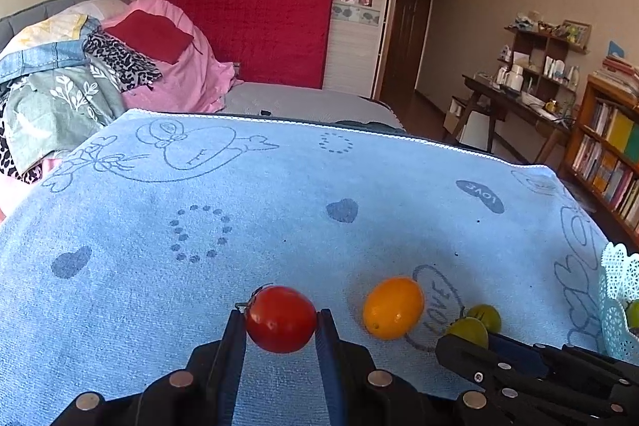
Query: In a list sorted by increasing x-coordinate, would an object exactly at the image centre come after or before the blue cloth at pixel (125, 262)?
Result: After.
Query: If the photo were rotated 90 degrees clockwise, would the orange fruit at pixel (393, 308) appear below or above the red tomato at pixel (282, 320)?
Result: Below.
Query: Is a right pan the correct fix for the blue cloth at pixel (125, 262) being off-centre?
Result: No.
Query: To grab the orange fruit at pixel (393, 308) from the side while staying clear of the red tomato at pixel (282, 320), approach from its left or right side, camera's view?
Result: Right.
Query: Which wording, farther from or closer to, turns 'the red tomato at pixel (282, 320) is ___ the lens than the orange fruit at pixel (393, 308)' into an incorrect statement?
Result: Farther from.
